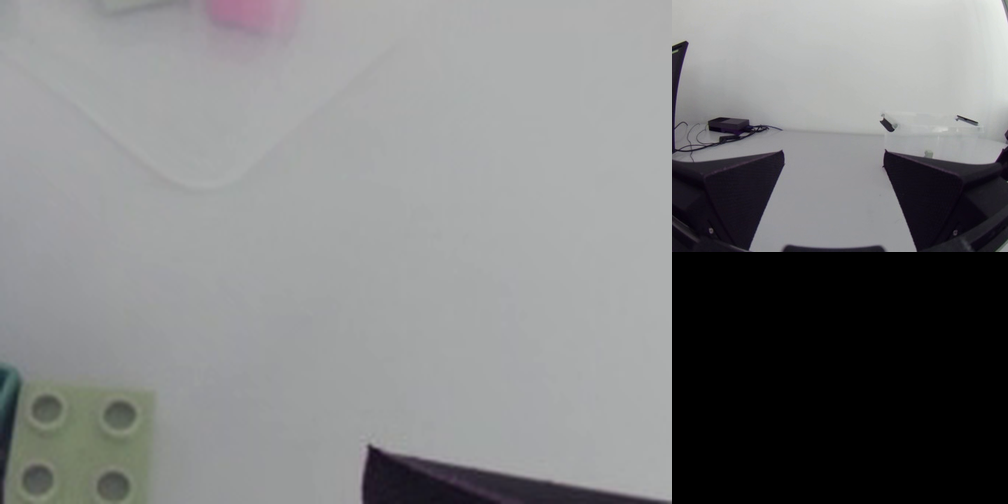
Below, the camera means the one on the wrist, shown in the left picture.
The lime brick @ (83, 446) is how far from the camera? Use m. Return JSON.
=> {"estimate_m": 0.13}
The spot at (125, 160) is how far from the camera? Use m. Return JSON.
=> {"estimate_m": 0.20}
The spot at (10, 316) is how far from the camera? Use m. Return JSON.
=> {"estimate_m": 0.16}
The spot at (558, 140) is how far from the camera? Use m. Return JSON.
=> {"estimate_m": 0.26}
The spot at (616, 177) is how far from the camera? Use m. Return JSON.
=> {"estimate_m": 0.25}
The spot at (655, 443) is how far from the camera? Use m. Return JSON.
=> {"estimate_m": 0.19}
